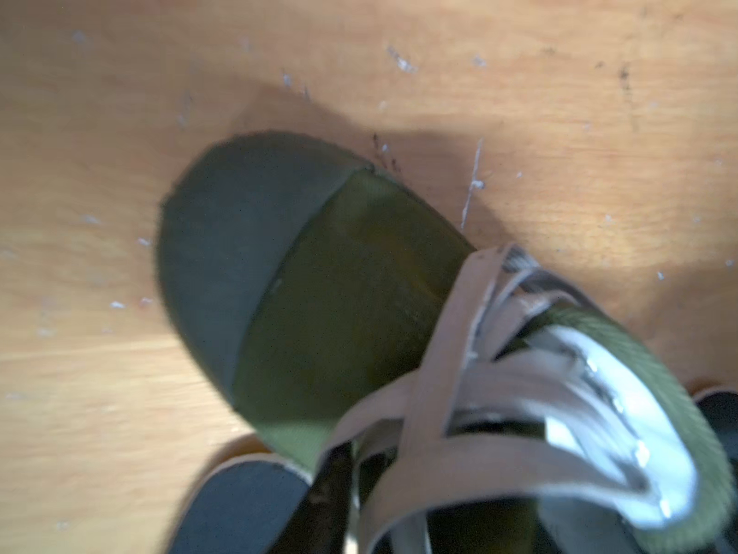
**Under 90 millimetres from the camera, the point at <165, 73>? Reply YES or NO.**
NO

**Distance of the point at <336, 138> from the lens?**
It's 12.6 centimetres away.

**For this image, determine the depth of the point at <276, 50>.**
Close to 11.9 centimetres.

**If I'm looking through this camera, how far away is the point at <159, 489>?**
The camera is 14.6 centimetres from the point at <159, 489>.

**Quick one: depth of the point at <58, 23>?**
Looks like 11.4 centimetres.

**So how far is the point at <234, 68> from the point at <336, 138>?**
Just about 4.1 centimetres.

